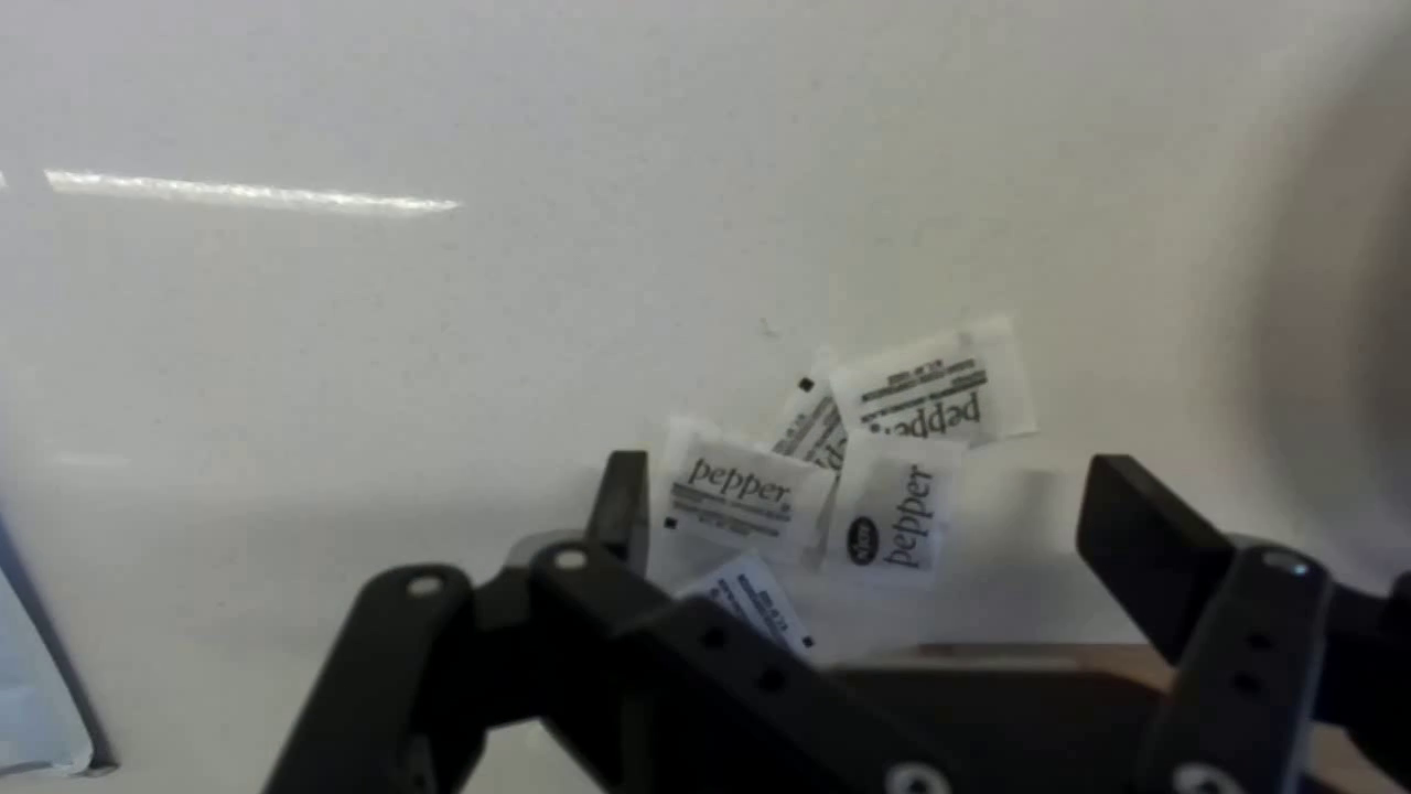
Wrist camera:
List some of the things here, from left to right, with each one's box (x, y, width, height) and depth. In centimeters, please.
- white pepper packet: [664, 417, 172, 148]; 17.8 cm
- white pepper packet: [763, 348, 84, 124]; 17.3 cm
- white pepper packet: [823, 433, 143, 156]; 17.9 cm
- white pepper packet: [831, 316, 206, 130]; 16.9 cm

